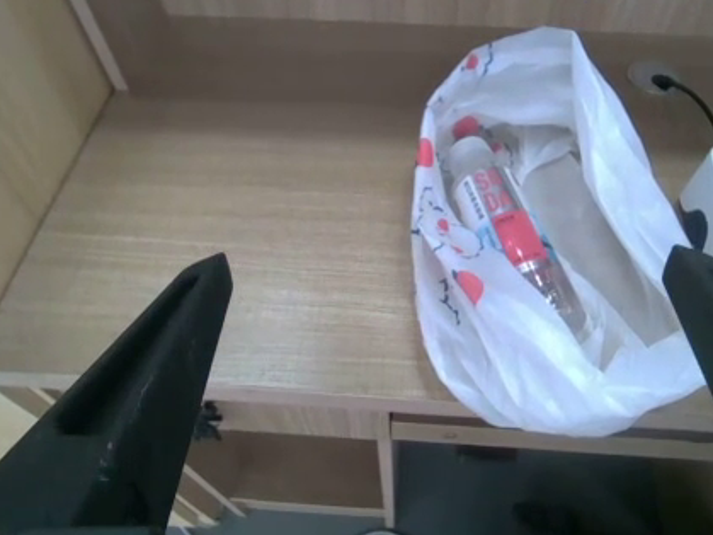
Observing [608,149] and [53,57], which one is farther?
[53,57]

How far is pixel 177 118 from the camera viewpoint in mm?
597

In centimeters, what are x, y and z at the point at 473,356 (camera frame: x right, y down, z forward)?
(8.0, 6.1, 37.5)

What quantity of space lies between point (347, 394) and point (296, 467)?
0.612 metres

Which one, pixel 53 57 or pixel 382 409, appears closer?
pixel 382 409

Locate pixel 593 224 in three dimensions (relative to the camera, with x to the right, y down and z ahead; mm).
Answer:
(209, -38, 484)

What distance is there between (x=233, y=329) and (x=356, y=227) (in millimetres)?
140

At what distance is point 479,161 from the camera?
486mm

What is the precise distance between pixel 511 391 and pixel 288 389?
16.3cm

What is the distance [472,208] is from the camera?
0.454 metres

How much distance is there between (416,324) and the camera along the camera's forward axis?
444mm

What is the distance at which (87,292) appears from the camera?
472 millimetres

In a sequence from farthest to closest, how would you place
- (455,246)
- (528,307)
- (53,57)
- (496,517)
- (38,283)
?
(496,517) > (53,57) > (38,283) > (455,246) > (528,307)

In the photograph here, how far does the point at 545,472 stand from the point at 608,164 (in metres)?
0.799

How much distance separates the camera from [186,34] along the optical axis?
0.685 meters

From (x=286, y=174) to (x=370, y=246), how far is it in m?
0.117

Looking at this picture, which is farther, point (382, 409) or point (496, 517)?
point (496, 517)

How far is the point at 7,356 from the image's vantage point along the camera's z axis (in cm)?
44.1

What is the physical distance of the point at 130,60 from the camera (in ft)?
2.045

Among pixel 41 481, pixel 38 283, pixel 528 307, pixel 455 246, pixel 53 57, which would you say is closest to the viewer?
pixel 41 481

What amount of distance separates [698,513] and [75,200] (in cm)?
102.1

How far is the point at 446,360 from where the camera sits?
388mm

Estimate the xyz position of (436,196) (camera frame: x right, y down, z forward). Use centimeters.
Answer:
(6.4, -5.6, 44.8)
